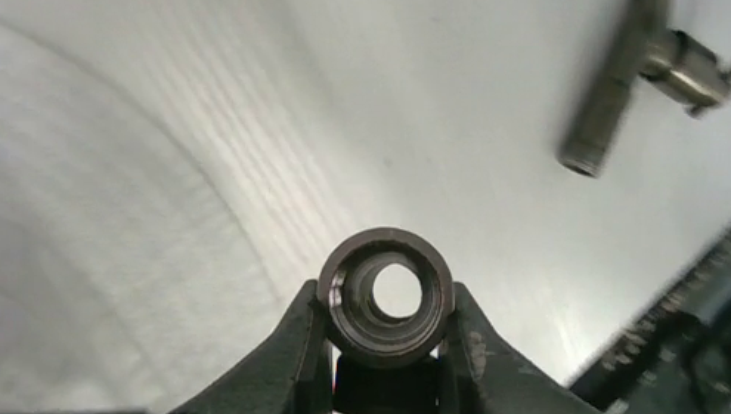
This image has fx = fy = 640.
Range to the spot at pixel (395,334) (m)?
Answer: 0.124
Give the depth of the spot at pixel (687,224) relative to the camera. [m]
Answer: 0.373
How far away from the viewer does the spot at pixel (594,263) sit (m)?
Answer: 0.339
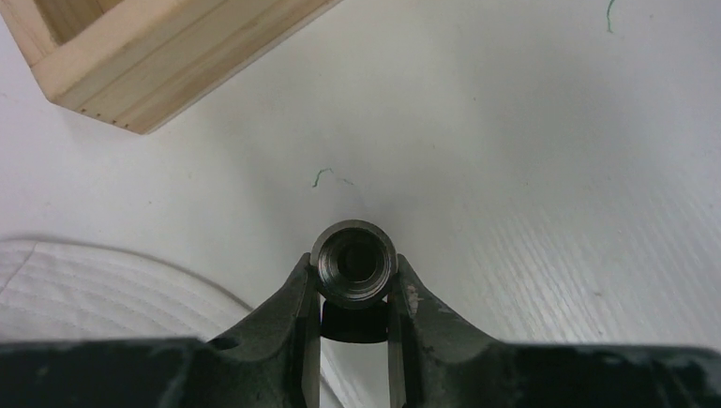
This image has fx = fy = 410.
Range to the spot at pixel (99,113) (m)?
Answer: 0.163
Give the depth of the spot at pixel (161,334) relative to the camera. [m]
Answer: 0.175
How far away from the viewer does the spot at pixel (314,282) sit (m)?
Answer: 0.115
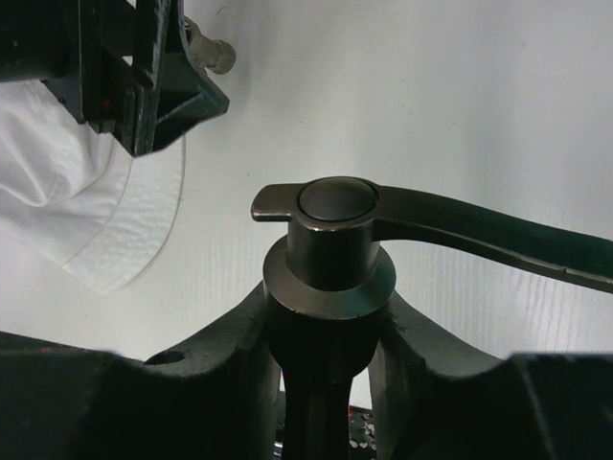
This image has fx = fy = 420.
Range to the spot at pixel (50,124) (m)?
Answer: 0.331
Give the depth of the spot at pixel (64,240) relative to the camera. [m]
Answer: 0.346
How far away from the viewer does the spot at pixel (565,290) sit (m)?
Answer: 0.245
